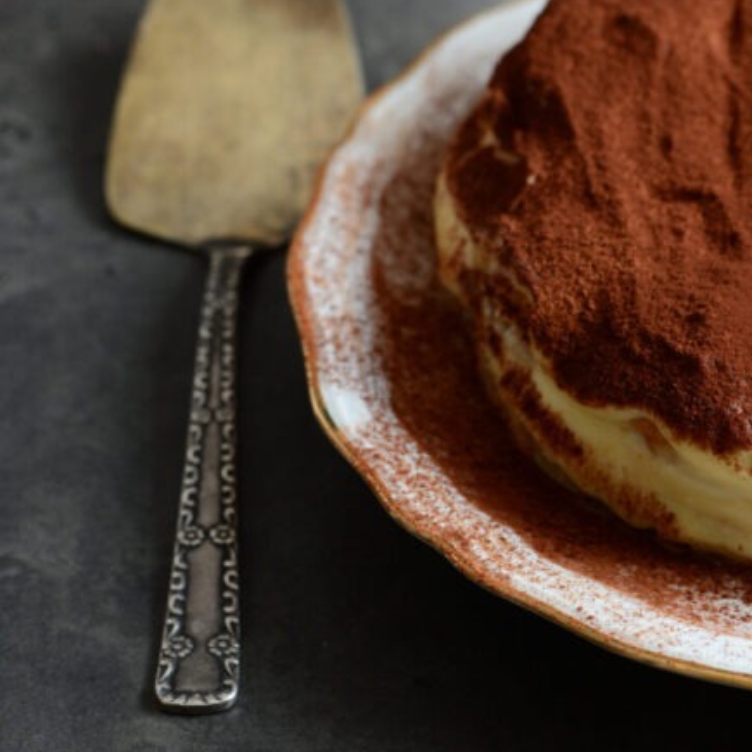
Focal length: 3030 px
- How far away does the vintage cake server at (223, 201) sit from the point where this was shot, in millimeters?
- I'd say 688 millimeters.
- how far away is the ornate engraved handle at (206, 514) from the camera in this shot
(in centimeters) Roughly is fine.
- Its depth is about 62 centimeters.
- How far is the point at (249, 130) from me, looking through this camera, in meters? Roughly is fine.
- Looks like 0.70 meters.
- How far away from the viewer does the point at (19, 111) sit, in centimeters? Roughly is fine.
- The point at (19, 111) sits about 73 centimeters away.
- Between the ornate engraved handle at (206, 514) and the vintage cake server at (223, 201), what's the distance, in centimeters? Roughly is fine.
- That's roughly 9 centimeters.
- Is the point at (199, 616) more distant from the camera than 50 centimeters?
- Yes.
